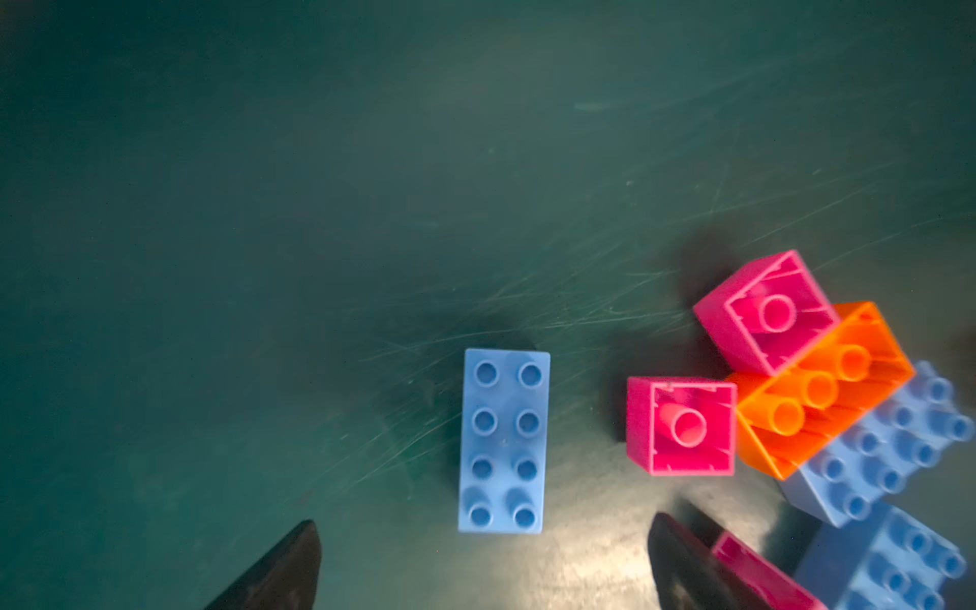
width of the blue brick at [506, 377] ... 31 mm
real distance the lt-blue brick at [872, 539] to the magenta brick at [757, 573] ... 49 mm
viewer distance to the magenta brick at [757, 573] ... 130 mm
